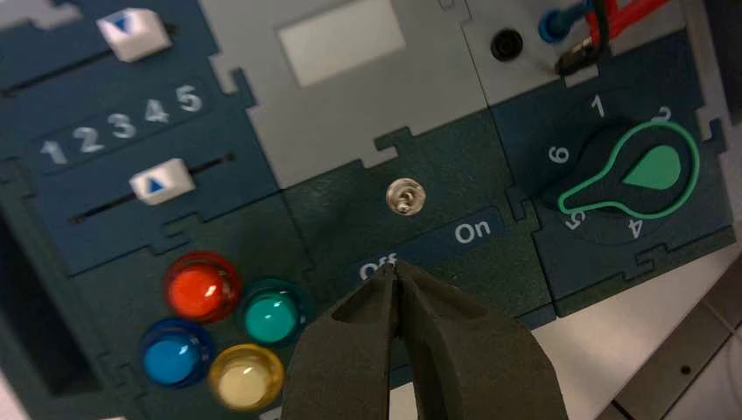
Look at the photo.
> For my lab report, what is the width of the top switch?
1.8 centimeters.
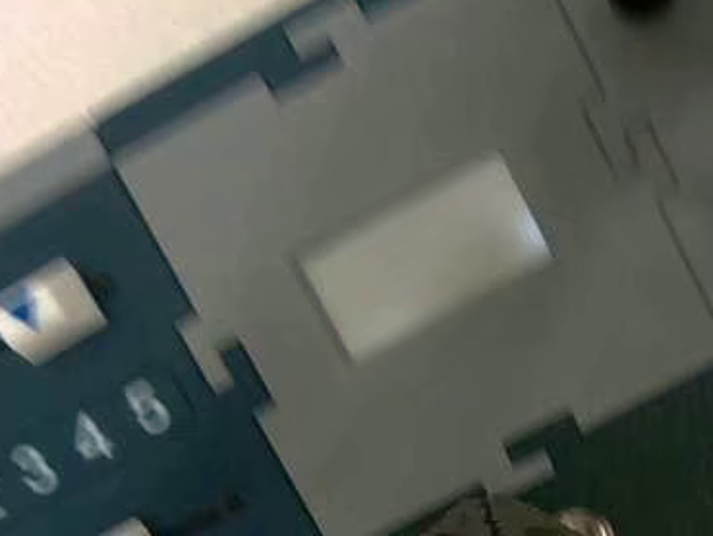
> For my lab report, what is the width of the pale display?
2.6 centimeters.
